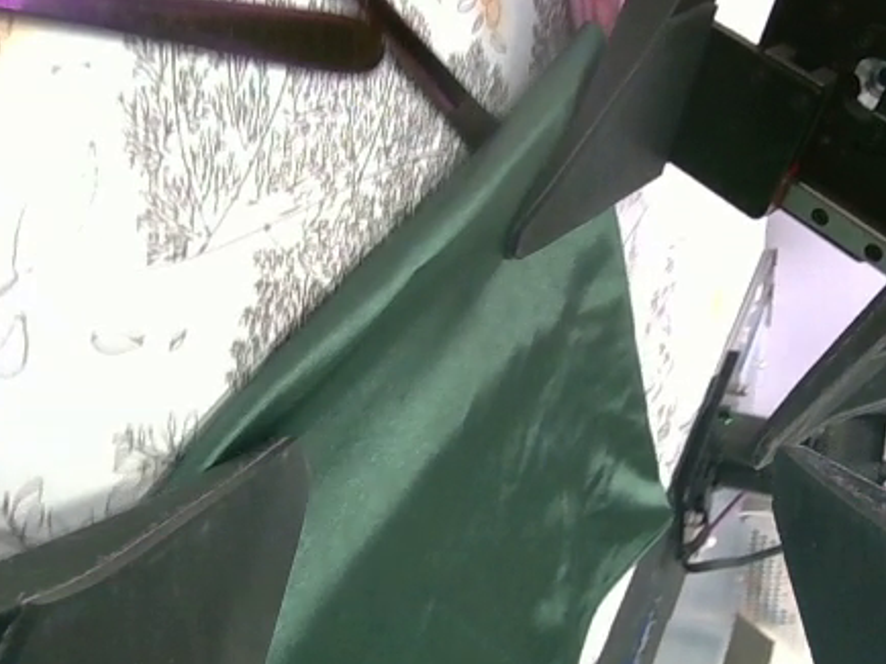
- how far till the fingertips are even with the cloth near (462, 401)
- 4.7 centimeters
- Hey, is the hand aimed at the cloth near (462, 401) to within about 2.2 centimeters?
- no
